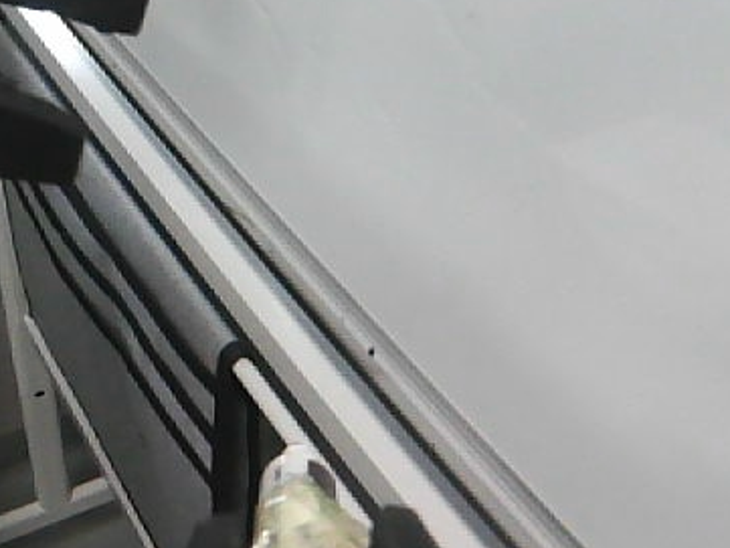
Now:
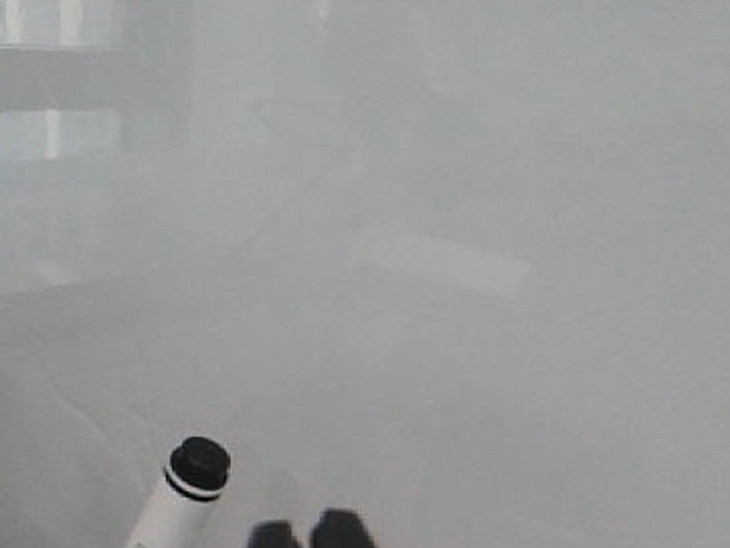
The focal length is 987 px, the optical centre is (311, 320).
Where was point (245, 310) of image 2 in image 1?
out of view
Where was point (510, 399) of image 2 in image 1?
out of view
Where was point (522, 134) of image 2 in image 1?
out of view
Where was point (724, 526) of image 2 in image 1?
out of view
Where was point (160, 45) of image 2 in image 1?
out of view
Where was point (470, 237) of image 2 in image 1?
out of view
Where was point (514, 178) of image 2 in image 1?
out of view
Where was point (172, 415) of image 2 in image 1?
out of view
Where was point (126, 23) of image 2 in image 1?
out of view
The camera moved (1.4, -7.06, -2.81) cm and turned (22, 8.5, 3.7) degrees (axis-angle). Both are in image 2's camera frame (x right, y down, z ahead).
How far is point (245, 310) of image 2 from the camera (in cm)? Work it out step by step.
In image 1: out of view, so can't triangulate
Depth by eye ≈ 28.3 cm
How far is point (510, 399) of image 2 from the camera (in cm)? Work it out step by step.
In image 1: out of view, so can't triangulate
Depth by eye ≈ 21.4 cm
